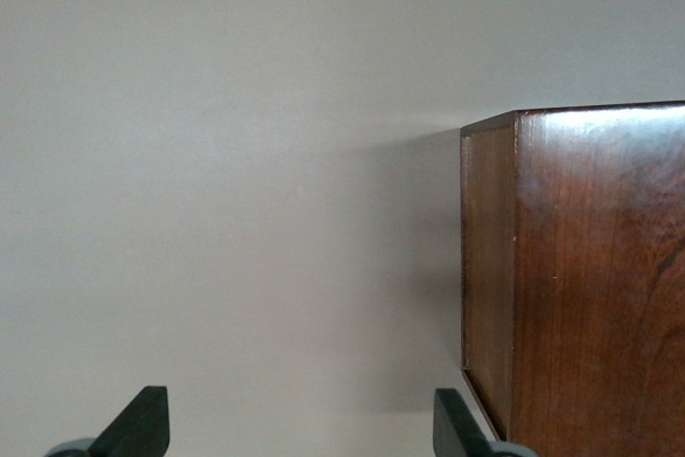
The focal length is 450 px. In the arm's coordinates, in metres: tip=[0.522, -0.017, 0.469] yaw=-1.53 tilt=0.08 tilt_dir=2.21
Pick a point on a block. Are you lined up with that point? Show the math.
Block: pixel (580, 195)
Spot straight below the gripper: (343, 241)
Offset right in the picture ≈ 0.219 m
Offset up in the picture ≈ 0.068 m
Picture right, in the arm's axes = (cos(yaw), sin(yaw)) = (cos(-1.53), sin(-1.53)) = (0.041, -0.999)
Picture up, in the arm's axes = (-sin(yaw), cos(yaw)) = (0.999, 0.041)
Move = offset right * picture right + offset up * picture up = 0.219 * (0.041, -0.999) + 0.068 * (0.999, 0.041) = (0.077, -0.216) m
Goal = tip + move = (0.522, -0.017) + (0.077, -0.216) = (0.599, -0.233) m
Length of the move = sqrt(0.077^2 + (-0.216)^2) = 0.229 m
Lined up (within 0.02 m)? 0.229 >= 0.02, so no
